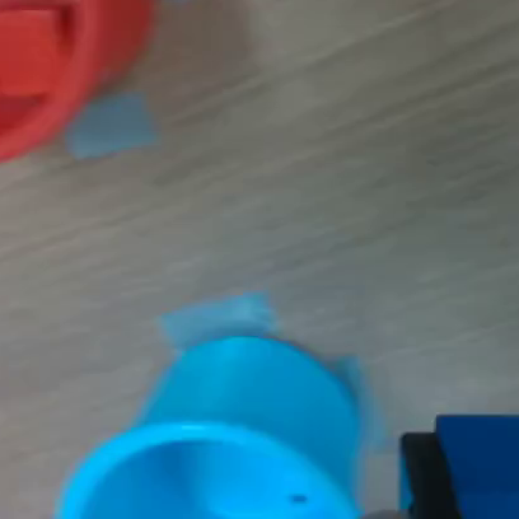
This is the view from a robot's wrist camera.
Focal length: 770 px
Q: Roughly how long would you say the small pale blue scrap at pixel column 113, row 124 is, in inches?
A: 1.3 inches.
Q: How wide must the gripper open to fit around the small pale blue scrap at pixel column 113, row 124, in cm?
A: 2.0 centimeters.
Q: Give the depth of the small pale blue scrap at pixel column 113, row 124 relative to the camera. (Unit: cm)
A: 27.8 centimeters.
